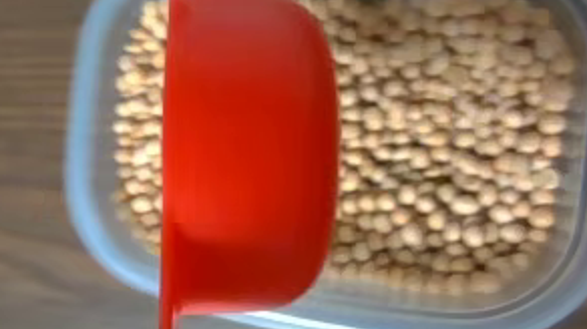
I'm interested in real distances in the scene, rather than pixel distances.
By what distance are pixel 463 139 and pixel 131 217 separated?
10.6cm

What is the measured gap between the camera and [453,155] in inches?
8.15

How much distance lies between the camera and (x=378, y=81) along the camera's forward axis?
0.693 ft

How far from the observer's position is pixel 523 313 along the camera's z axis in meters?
0.18

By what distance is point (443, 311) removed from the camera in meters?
0.19

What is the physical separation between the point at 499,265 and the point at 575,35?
6.5cm

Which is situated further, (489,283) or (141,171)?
(141,171)

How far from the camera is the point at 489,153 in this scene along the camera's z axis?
205 mm

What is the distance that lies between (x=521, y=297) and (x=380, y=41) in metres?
0.08

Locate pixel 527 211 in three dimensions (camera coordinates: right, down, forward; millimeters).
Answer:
(64, 14, 201)

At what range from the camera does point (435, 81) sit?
0.681 feet

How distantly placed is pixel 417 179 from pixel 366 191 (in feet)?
0.05

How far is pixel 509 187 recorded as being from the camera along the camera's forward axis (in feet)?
0.67

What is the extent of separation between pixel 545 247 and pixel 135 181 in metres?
0.12

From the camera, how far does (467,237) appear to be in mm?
204

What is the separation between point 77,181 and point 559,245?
144 mm

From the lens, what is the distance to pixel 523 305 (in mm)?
185

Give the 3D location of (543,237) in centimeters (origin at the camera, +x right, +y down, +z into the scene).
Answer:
(6.6, 2.0, 19.4)

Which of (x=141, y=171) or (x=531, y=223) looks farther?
(x=141, y=171)

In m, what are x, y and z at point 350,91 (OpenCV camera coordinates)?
(0.016, -0.023, 0.213)
